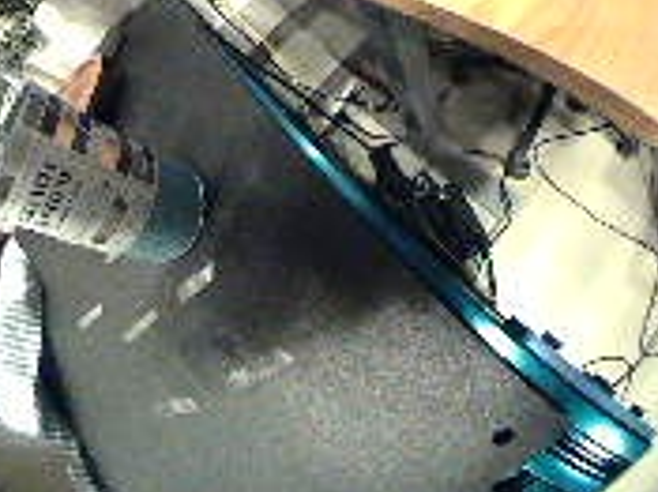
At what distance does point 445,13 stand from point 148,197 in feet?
0.757

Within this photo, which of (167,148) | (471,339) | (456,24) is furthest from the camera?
(167,148)

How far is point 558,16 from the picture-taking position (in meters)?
0.108

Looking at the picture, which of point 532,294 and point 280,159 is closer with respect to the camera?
point 280,159

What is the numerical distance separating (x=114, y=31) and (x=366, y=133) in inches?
31.58

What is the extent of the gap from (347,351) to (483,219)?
81.0 centimetres

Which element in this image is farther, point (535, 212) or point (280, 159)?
point (535, 212)

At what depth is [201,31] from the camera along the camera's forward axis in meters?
0.232

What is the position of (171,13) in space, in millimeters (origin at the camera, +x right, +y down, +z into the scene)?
(-250, -321, 285)

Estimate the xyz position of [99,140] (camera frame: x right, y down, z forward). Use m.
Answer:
(-0.117, -0.040, 0.112)

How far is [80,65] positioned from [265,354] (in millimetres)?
516

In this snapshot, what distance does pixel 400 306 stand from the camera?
0.436 ft

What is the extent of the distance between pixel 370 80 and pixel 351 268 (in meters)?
1.037

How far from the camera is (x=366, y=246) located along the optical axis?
0.141 m

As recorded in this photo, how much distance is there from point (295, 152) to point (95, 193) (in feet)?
0.363

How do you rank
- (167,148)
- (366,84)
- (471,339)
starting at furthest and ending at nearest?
(366,84) > (167,148) > (471,339)

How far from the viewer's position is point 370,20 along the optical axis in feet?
1.164

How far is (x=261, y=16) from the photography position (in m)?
0.571

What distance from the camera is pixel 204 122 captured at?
0.199 m

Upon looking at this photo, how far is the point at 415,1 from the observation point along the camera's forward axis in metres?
0.153

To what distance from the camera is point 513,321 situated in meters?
0.136

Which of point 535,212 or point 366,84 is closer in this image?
point 535,212

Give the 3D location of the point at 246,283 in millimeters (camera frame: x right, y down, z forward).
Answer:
(-45, 23, 165)
